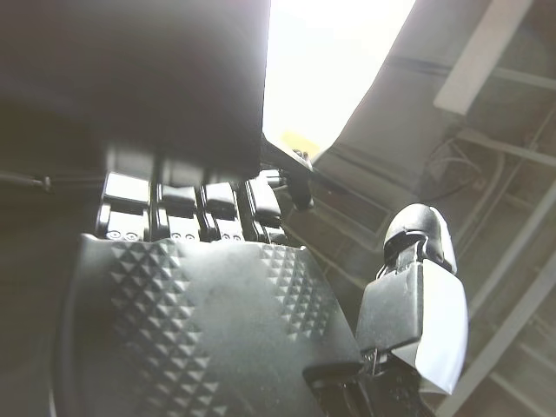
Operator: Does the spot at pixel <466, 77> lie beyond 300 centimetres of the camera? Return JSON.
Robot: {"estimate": false}
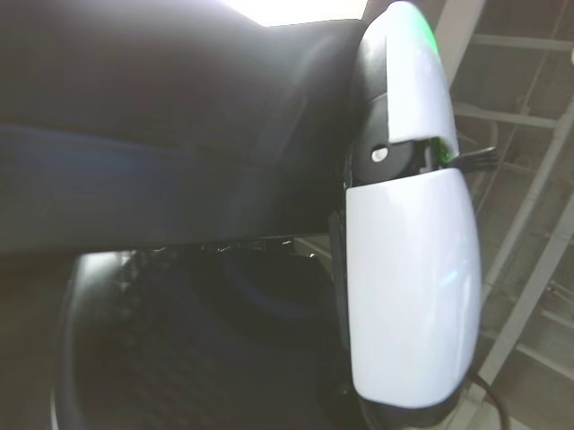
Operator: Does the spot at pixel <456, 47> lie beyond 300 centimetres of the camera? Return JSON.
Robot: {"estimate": false}
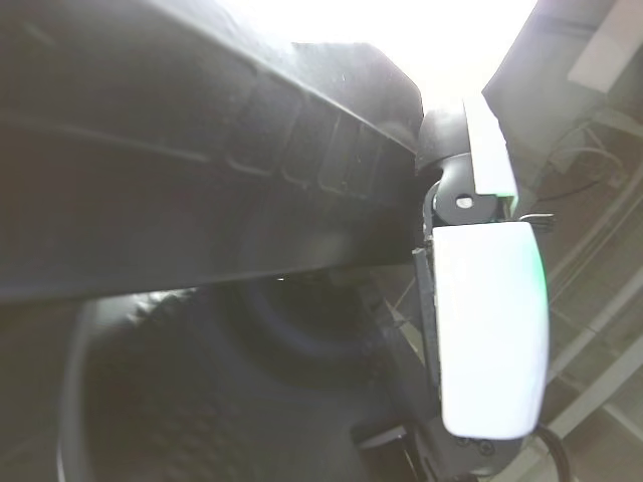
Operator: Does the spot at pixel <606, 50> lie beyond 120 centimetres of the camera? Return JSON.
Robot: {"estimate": true}
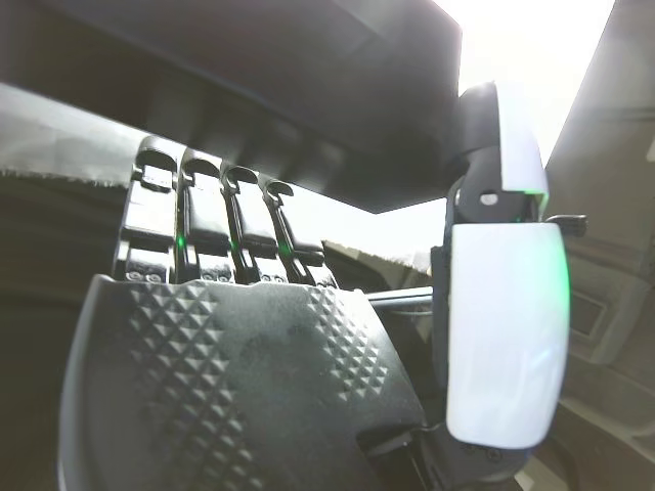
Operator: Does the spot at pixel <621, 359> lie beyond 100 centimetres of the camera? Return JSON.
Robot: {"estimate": true}
